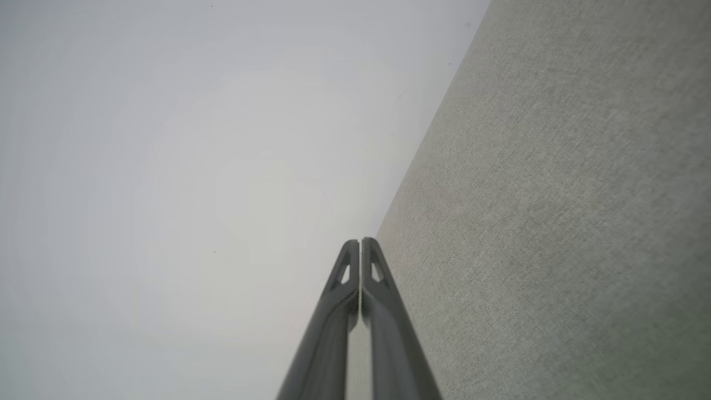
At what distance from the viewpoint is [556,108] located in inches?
6.85

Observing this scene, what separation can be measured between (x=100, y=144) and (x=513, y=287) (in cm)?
66.0

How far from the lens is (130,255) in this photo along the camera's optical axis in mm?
590

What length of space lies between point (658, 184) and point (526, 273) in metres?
0.08

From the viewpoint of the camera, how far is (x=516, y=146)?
0.654 feet

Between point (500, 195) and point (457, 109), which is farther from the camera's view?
point (457, 109)

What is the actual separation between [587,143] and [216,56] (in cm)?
51.7

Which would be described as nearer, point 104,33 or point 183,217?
point 104,33

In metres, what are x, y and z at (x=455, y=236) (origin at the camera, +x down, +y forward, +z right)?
(0.032, 0.239, 0.088)

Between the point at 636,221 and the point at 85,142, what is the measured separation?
0.72 metres

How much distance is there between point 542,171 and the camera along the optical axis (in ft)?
0.56

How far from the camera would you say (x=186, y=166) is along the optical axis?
52.2cm

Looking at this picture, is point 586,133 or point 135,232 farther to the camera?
point 135,232

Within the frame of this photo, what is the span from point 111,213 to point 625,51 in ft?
2.51

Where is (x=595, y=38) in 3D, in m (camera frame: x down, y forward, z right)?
(-0.100, 0.160, 0.147)

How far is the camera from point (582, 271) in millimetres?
137

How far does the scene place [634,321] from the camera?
0.371ft

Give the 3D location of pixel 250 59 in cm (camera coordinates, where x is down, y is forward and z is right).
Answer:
(-24.1, 46.3, -18.0)

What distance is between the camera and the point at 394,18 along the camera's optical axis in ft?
1.54

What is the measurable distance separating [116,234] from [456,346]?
683 mm

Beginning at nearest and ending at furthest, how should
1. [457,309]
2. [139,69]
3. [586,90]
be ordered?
1. [586,90]
2. [457,309]
3. [139,69]

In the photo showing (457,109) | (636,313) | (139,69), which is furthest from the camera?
(139,69)

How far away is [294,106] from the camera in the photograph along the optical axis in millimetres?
498
